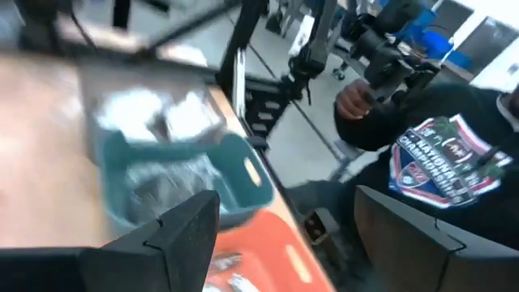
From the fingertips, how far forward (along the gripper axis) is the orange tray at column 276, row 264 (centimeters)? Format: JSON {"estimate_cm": 16.8}
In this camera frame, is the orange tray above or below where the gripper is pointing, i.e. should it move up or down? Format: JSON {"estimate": "down"}
